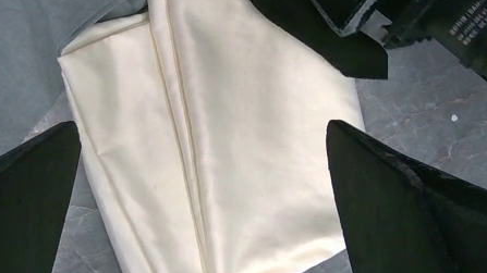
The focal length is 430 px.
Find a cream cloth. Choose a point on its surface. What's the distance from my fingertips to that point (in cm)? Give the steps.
Where the fingertips would meet: at (200, 129), depth ≈ 14.9 cm
Cream cloth: at (204, 108), depth ≈ 32.3 cm
Ahead = object depth − fingertip depth = 32.3 − 14.9 = 17.4 cm
Right of the fingertips ≈ 0.0 cm
Down from the fingertips ≈ 0.6 cm
Distance = √(ahead² + right² + down²) = √(17.4² + 0.0² + 0.6²) = 17.4 cm
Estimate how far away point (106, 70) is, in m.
0.302
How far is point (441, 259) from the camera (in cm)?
7.7
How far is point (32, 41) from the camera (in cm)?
30.5
